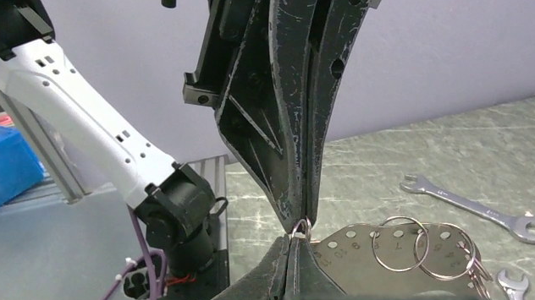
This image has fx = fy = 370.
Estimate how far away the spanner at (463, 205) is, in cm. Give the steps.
True span ≈ 19.3 cm
Edges: (401, 183), (527, 229)
Span in pixels = √((527 − 401)² + (229 − 183)²) = 134 px
Depth = focal length × true span ÷ span in pixels = 370 × 19.3 ÷ 134 = 53.3 cm
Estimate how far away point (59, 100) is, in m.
0.382
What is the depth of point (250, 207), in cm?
62.4
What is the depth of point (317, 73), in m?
0.172
